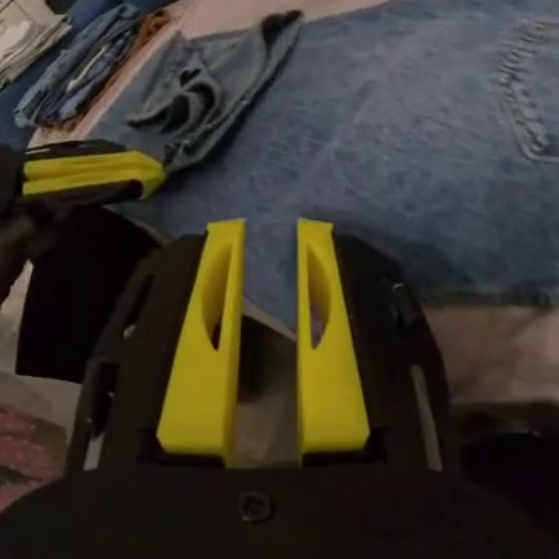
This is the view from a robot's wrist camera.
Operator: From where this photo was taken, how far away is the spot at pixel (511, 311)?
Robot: Roughly 7.9in from the viewpoint.
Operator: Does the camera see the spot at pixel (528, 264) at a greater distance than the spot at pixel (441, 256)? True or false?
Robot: false
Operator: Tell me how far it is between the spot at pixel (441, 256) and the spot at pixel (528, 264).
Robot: About 2.2in, straight-line.
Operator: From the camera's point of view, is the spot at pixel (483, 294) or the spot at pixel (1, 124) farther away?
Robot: The spot at pixel (1, 124) lies farther out.
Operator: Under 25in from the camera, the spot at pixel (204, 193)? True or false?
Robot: true
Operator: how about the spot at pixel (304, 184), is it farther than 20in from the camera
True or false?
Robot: false
